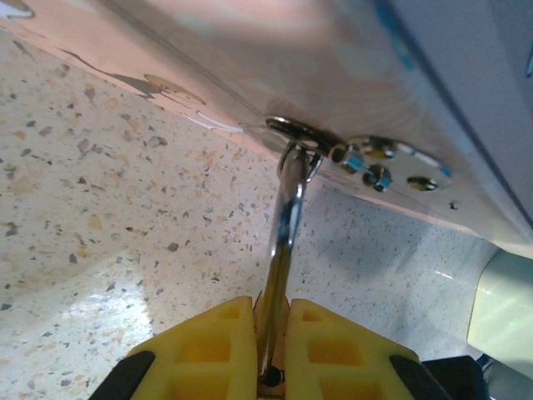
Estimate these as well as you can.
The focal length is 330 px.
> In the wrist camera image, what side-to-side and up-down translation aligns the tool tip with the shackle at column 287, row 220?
0.003 metres to the right and 0.037 metres up.
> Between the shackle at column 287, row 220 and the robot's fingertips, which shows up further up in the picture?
The shackle at column 287, row 220.
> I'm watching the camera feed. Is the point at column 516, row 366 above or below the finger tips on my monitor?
Below.
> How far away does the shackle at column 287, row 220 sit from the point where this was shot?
0.071 metres.
